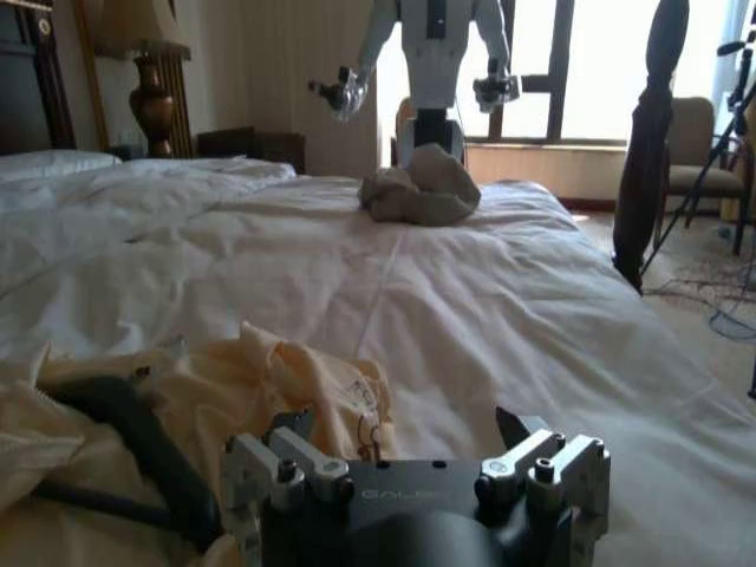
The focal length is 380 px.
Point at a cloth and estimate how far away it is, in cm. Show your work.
Pixel: (431, 194)
Edges: (375, 220), (463, 170)
Size in pixels = √((463 - 375)² + (220 - 170)²) = 101 px
Actual size ≈ 28.5 cm
Depth = focal length · actual size / size in pixels = 380 · 28.5 / 101 = 107.2 cm
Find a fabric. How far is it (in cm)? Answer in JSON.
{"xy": [484, 312], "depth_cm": 55.8}
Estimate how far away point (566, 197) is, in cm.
417.7
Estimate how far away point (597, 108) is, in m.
4.143
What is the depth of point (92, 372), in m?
0.434
